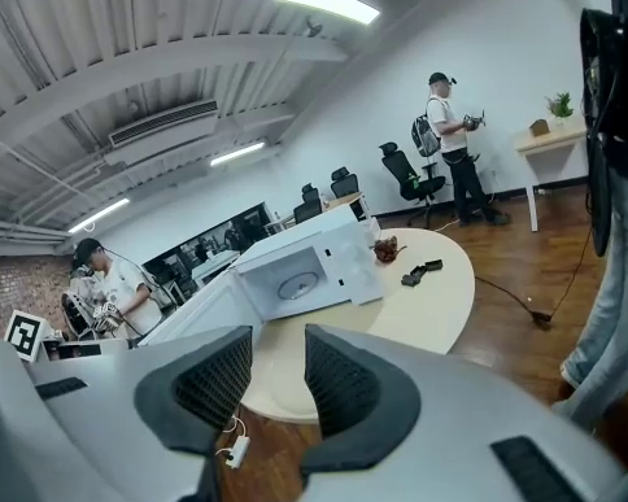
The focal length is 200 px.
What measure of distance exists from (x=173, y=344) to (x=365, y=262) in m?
0.49

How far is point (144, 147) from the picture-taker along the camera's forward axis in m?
1.78

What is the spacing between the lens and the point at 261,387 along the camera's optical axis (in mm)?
435

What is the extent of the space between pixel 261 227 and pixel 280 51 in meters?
3.53

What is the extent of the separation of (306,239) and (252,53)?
7.388 ft

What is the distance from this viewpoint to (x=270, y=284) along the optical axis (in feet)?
2.74

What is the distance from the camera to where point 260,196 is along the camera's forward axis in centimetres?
450.3

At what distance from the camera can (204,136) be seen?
2.58m

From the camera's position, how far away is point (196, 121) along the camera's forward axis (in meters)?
1.96

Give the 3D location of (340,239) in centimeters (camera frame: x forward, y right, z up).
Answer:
(50.9, 6.9, 3.0)

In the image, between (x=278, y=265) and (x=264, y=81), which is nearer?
(x=278, y=265)

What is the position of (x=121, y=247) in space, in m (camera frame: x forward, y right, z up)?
(2.989, -4.067, -0.011)

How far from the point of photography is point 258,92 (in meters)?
2.57

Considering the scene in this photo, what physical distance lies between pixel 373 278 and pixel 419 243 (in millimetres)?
350

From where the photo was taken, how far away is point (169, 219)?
350.7cm

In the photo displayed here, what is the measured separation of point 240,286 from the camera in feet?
2.07

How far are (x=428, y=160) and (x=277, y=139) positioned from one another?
10.749 ft

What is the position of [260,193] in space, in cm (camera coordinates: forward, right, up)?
(450.2, -129.2, 139.0)

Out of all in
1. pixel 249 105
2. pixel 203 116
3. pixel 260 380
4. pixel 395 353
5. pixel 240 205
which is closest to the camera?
pixel 395 353

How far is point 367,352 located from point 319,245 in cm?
48.1

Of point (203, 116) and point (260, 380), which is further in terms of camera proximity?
point (203, 116)

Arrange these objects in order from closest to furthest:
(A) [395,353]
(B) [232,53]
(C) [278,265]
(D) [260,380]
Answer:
(A) [395,353], (D) [260,380], (C) [278,265], (B) [232,53]

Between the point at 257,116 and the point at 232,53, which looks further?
the point at 257,116
